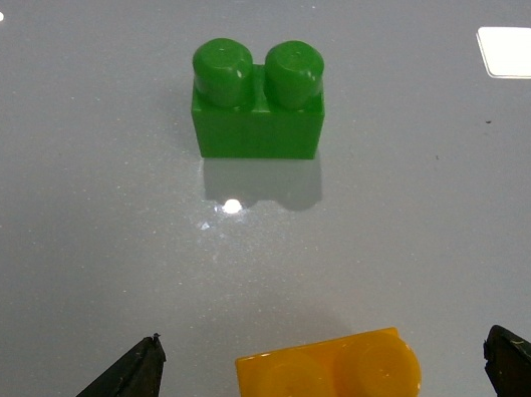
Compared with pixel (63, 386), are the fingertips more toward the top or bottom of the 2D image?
Top.
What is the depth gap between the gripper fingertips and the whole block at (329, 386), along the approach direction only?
1.4 centimetres forward.
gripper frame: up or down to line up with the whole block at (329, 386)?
Down.
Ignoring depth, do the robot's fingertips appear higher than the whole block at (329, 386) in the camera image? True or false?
True.
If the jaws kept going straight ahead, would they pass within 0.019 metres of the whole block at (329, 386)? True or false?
false
